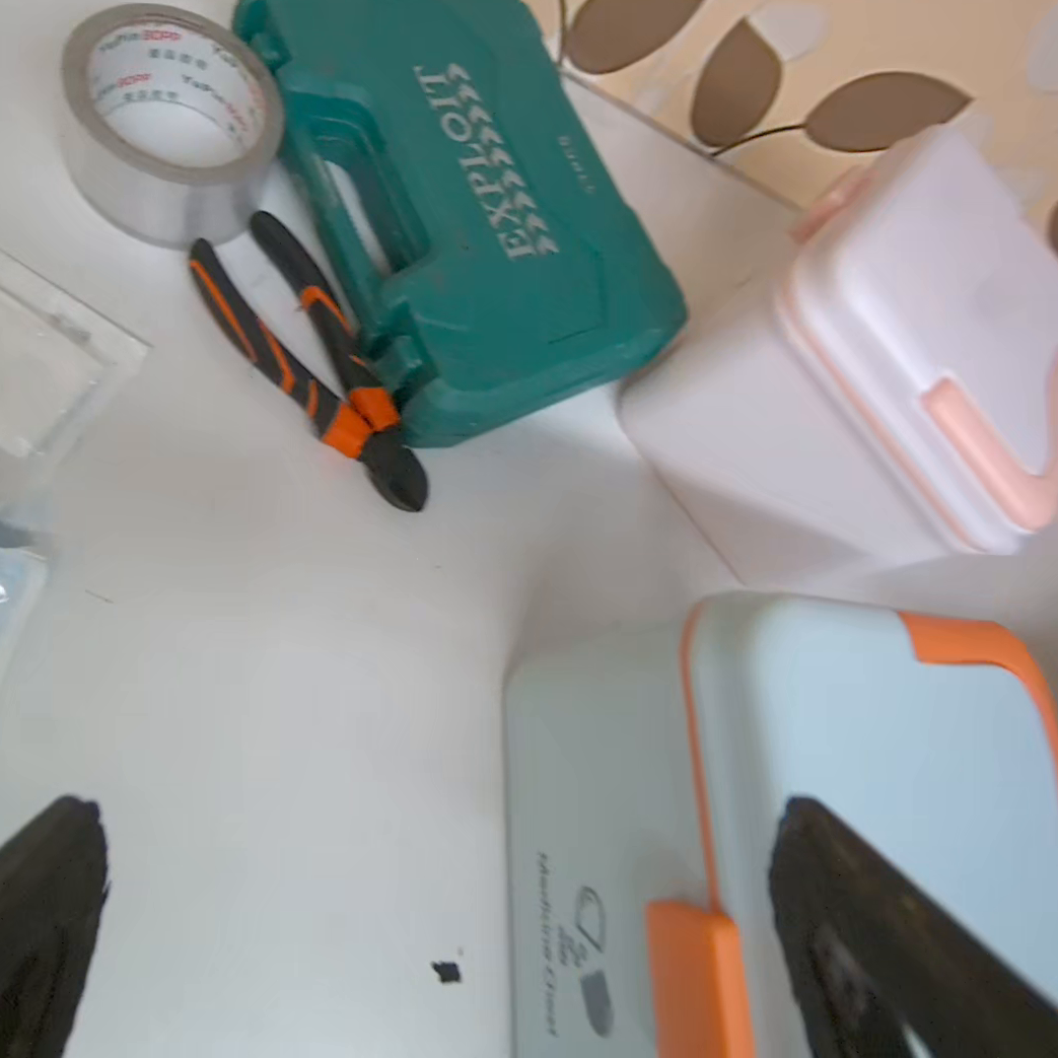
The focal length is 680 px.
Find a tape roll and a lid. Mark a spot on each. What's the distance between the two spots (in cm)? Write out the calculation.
Tape roll: at (154, 62), depth ~ 33.4 cm
Lid: at (939, 311), depth ~ 31.1 cm
Gap across the image ~ 38.8 cm
Depth gap = 33.4 - 31.1 = 2.3 cm
Distance = sqrt(gap across the image**2 + depth gap**2) = sqrt(38.8**2 + 2.3**2) = 38.9 cm
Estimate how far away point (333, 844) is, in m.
0.273
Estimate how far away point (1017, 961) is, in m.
0.207
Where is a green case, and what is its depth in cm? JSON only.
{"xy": [519, 299], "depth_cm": 34.1}
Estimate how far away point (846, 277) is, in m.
0.288
